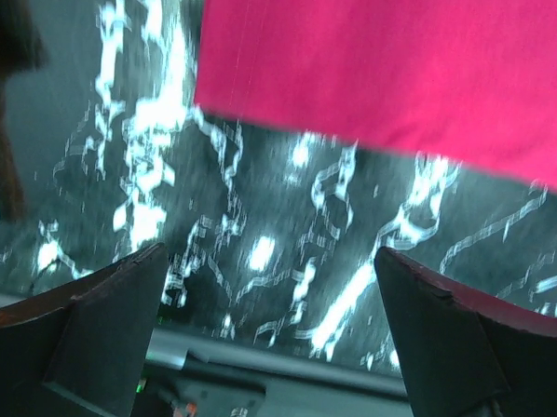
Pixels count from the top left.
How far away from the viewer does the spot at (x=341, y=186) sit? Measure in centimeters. Approximately 18.5 centimeters
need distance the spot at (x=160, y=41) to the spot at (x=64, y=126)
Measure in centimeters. Approximately 6.3 centimeters
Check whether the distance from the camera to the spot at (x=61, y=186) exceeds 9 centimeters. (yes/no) Yes
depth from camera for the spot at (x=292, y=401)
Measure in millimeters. Approximately 309 millimeters
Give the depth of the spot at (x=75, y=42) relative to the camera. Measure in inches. Approximately 5.7 inches
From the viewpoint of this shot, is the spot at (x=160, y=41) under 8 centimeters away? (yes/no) No
